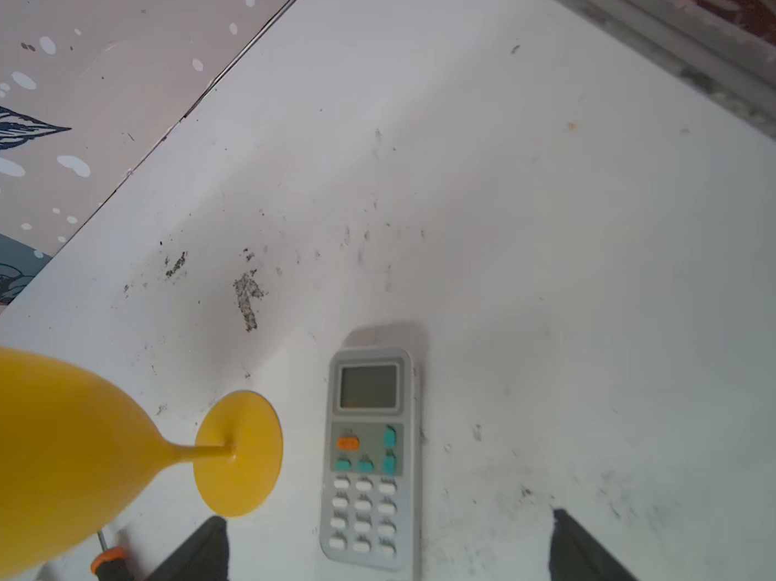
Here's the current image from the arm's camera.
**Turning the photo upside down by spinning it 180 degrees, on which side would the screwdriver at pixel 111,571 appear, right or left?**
Right.

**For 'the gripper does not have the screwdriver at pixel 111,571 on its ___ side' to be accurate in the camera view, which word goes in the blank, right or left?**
Right.

